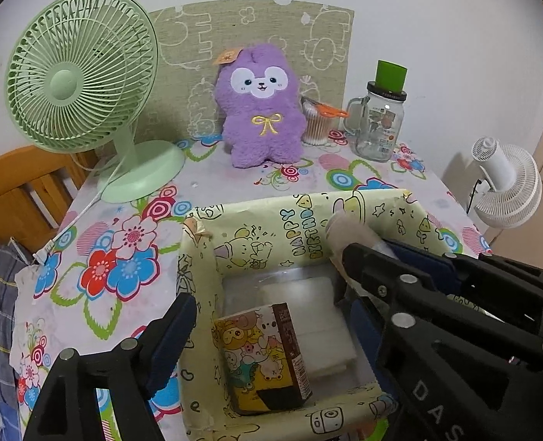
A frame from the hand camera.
Depth to the point at [244, 117], please.
Answer:
About 33.6 cm
What is the distance between the purple plush toy at [262, 105] and the cartoon-printed packet at [266, 361], measured point to point?
Answer:
About 33.0 cm
Determine the distance from the point at [349, 418] to the point at [143, 81].
Answer:
About 34.0 cm
